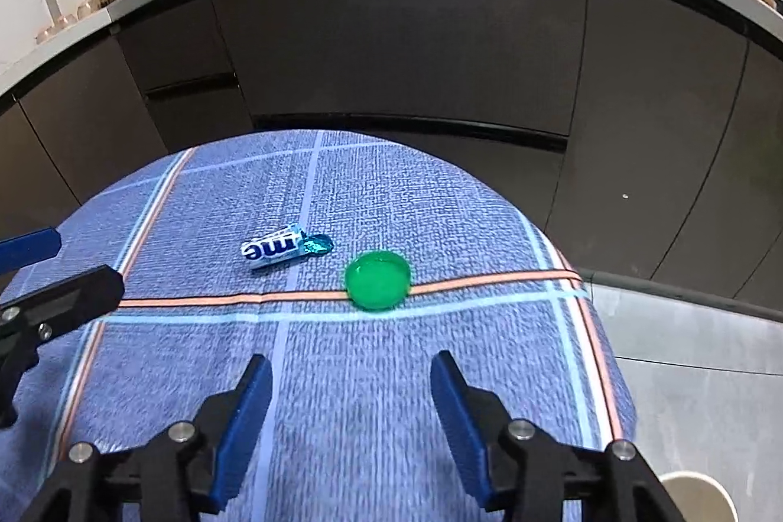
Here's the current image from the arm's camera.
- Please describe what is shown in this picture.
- A gripper is positioned above a cloth-covered surface on which a small wrapped item and a round green object rest, with dark cabinets in the background.
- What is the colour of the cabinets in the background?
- Dark brownish grey
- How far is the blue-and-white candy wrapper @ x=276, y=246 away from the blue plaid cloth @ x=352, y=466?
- approximately 13.0cm
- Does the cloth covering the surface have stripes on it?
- Yes, it does.
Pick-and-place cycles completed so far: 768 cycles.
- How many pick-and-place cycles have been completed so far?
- A total of 768 cycles have been completed so far.
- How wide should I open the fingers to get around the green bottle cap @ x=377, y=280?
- approximately 3.8cm
